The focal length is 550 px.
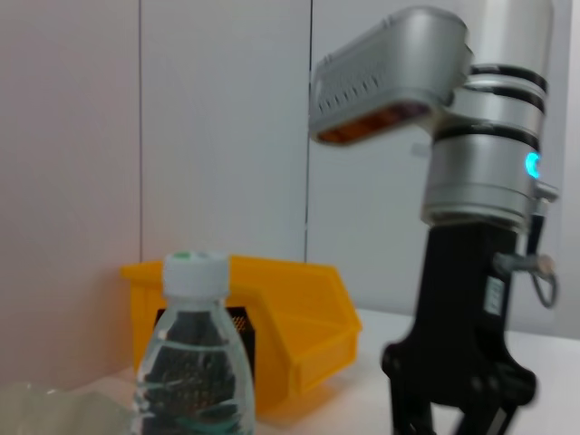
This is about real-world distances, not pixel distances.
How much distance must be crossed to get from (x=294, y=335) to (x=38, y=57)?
1.231 feet

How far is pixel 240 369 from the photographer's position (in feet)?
0.87

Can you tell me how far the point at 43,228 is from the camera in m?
0.52

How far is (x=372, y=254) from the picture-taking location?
3.051ft

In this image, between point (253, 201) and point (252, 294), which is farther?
point (253, 201)

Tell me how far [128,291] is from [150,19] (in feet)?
1.01

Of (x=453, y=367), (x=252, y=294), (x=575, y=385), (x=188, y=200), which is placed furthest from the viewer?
(x=188, y=200)

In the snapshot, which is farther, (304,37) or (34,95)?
(304,37)

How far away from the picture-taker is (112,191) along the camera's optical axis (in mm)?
593

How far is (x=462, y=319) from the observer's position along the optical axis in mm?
314

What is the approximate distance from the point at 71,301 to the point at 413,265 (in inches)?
21.49

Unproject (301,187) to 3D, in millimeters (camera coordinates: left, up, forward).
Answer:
(-30, 59, 972)

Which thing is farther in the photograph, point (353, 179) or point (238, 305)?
point (353, 179)

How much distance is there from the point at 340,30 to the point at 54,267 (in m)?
0.63

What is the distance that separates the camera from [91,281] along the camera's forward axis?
0.57 meters

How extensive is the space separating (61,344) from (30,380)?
4.2 centimetres

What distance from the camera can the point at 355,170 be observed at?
93.6cm

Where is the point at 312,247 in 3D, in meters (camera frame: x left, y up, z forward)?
(-0.050, -0.049, 0.982)

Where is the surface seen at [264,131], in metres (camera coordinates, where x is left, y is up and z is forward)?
(0.031, 0.137, 0.853)

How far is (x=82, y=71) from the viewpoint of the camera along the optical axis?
553 millimetres

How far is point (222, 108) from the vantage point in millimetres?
758

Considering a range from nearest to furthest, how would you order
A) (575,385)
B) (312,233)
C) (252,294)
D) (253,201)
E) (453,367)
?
(453,367)
(252,294)
(575,385)
(253,201)
(312,233)

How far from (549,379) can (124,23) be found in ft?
1.97
